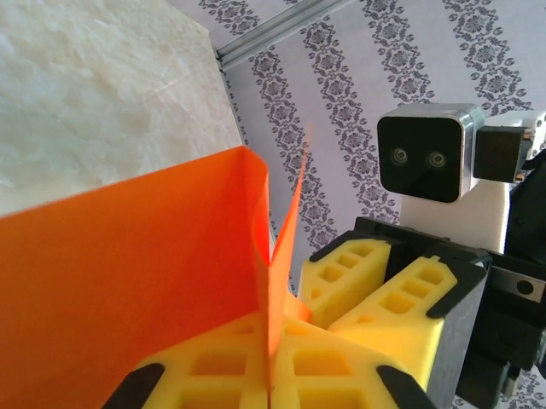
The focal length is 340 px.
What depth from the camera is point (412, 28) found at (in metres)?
0.644

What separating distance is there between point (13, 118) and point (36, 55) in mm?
79

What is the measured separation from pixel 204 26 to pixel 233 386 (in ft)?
2.439

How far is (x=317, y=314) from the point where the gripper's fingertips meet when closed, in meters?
0.023

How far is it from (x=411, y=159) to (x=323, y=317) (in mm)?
78

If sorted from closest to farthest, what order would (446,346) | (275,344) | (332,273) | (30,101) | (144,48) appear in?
(275,344) < (446,346) < (332,273) < (30,101) < (144,48)

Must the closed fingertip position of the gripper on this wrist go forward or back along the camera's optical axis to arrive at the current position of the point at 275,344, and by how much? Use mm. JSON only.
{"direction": "back", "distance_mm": 24}

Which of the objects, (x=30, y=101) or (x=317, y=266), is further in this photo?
(x=30, y=101)

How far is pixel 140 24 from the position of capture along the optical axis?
48.4 centimetres

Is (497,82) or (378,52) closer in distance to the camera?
(497,82)

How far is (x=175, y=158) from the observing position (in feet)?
1.519

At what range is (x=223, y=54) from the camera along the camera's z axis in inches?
30.37

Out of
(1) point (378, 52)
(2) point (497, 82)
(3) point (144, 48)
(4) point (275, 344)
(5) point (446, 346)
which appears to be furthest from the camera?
(1) point (378, 52)

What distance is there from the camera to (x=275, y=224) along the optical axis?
30.68 inches

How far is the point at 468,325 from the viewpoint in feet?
0.370

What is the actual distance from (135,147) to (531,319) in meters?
0.390

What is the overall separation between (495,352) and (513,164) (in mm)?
76

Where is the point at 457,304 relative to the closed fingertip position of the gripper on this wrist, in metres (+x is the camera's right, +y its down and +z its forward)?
(0.057, -0.005, 0.007)

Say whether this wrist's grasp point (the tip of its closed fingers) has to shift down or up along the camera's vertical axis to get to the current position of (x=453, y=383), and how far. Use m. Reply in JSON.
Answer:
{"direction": "down", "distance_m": 0.028}

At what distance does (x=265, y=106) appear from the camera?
2.523ft

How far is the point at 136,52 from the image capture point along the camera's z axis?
45.4 cm

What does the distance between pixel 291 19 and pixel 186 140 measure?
0.407 meters

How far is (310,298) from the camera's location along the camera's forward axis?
0.115 metres

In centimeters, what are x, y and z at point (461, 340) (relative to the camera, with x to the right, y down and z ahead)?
(6.5, 4.4, 11.1)

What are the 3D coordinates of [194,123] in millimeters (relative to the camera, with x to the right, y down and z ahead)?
(-116, -134, 538)

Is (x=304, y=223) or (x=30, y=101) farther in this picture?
(x=304, y=223)

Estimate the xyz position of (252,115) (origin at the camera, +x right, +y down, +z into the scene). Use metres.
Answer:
(-0.036, -0.215, 0.783)
